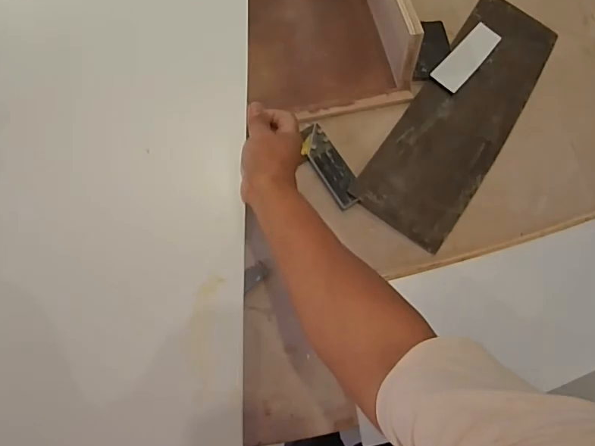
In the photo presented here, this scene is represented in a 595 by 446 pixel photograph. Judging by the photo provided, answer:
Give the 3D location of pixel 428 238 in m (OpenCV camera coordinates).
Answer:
(0.178, 0.024, 0.619)

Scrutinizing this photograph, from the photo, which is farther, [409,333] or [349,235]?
[349,235]

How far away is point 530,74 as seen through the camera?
656mm

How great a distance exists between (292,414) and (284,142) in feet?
1.155

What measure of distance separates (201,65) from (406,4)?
0.880 feet

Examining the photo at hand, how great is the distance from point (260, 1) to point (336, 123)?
25.5 centimetres

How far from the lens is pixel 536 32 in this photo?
2.183 ft

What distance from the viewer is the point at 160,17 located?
0.513m

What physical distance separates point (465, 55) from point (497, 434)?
0.581 meters

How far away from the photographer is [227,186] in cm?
52.1

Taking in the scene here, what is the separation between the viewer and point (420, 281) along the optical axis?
60.2 centimetres

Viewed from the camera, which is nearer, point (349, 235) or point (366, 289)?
point (366, 289)

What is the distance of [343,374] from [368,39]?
0.513m

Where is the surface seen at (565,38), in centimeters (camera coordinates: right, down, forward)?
(47.4, -29.6, 66.3)

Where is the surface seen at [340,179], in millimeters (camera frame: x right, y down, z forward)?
(59, -59, 638)

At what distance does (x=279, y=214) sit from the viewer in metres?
0.469

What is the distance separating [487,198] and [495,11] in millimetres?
324

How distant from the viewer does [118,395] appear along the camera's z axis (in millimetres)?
425

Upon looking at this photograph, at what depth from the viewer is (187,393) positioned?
18.20 inches

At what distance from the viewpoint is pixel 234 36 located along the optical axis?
0.542 m
